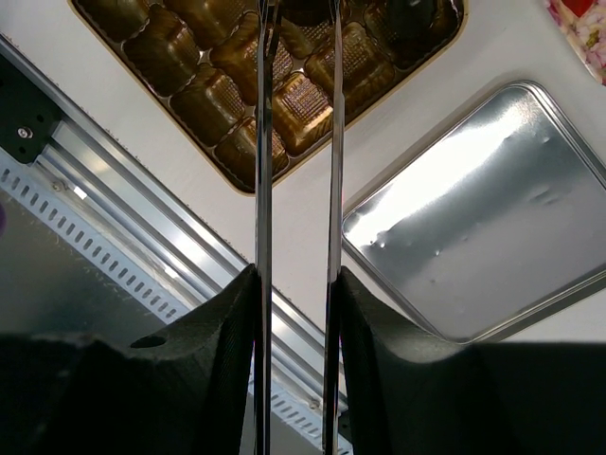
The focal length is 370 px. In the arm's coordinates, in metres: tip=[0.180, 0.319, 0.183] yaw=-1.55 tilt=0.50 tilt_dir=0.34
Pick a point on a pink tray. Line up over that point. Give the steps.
Pink tray: pixel (579, 18)
Where the gripper would land: (336, 169)
Gap right in the image ≈ 0.148 m
Gap up in the image ≈ 0.106 m
Image right, in the arm's axes = (cos(yaw), sin(yaw)) = (cos(-1.55), sin(-1.55)) = (0.021, -1.000)
Image up, in the arm's axes = (-sin(yaw), cos(yaw)) = (1.000, 0.021)
Move = gap right × image right + gap up × image up = 0.148 × (0.021, -1.000) + 0.106 × (1.000, 0.021) = (0.109, -0.146) m
Target = tip + move = (0.180, 0.319) + (0.109, -0.146) = (0.289, 0.173) m
Distance to move = √(0.109² + (-0.146)²) = 0.182 m
Lined up before the move (within 0.02 m)? 0.182 ≥ 0.02, so no
